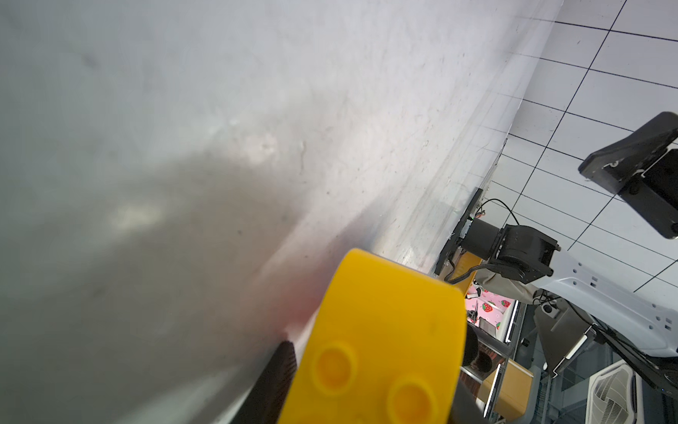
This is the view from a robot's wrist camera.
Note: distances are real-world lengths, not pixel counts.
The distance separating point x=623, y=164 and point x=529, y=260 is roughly 24.0 centimeters.
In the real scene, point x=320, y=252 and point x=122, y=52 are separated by 6.7 centimeters, point to point.
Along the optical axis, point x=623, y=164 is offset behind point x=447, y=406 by 13.3 centimeters.
